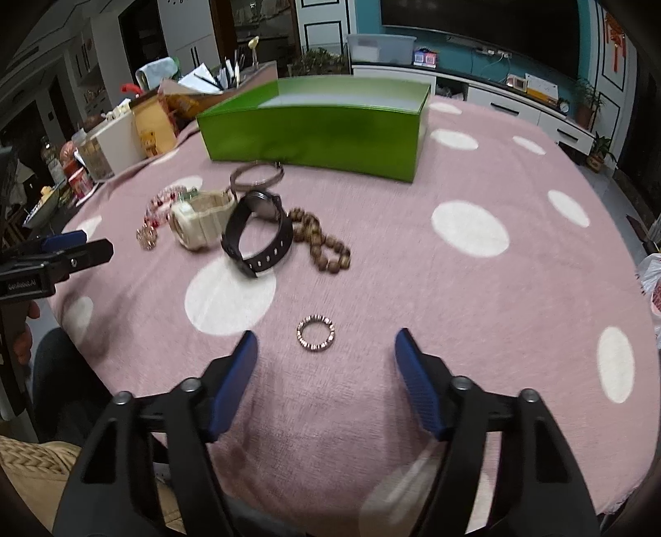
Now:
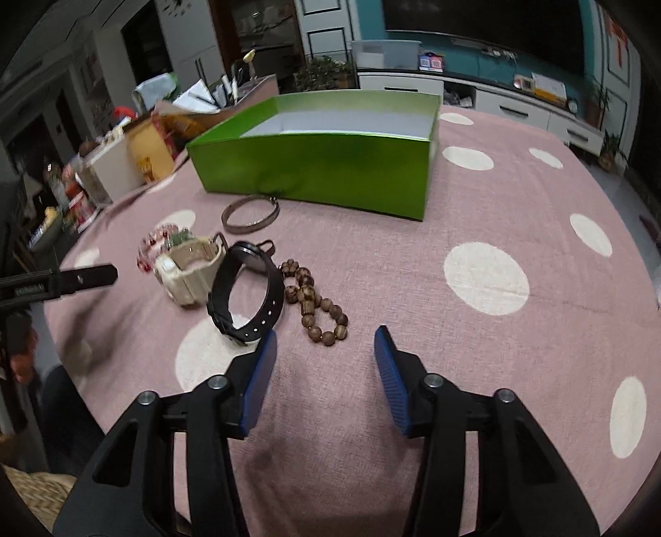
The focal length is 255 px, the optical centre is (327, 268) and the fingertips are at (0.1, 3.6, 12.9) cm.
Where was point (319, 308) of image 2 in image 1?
[324, 244]
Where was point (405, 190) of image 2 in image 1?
[397, 157]
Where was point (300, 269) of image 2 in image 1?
[306, 214]
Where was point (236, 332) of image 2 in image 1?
[250, 260]
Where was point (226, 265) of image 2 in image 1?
[238, 212]
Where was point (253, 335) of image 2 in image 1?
[265, 263]
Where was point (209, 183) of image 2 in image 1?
[215, 152]
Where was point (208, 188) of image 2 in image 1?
[214, 156]
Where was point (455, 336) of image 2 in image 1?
[445, 269]
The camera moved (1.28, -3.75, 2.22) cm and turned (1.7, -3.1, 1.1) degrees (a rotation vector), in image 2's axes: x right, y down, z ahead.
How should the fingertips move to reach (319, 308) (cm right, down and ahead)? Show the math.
Same point in image 1: (324, 244)
Lens distortion: small
With the camera's turn undone = (324, 244) rotated by (-1.7, 3.1, -1.1) degrees = (337, 252)
Shift in y = 252 - 308 = -56 px
Pixels from centre = 252 - 268 = -16 px
Depth = (focal length * move down - pixels from centre * move ahead) / shift = (255 * (-3.75) - (-16) * 2.22) / (-56) = (-956.25 - (-35.52)) / (-56) = -920.73 / (-56) = 16.4 cm
Right of the camera = (x - centre x) * depth / focal length = (319 - 327) * 16.4 / 255 = -0.5 cm
Down from the camera = (y - centre y) * depth / focal length = (308 - 268) * 16.4 / 255 = 2.6 cm
From the fingertips = (right, down, depth) - fingertips = (-0.5, 2.6, 16.4) - (0.1, 3.6, 12.9) = (-0.6, -1.0, 3.5) cm
Between the fingers? no
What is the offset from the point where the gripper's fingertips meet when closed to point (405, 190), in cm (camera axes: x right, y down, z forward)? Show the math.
Same point in image 1: (397, 157)
Lens distortion: too large to triangulate
Estimated depth ~ 19.0 cm
Right of the camera ~ 6.2 cm
Down from the camera ~ -6.2 cm
From the fingertips = (right, down, depth) - fingertips = (6.2, -6.2, 19.0) - (0.1, 3.6, 12.9) = (6.1, -9.8, 6.1) cm
Between the fingers? no
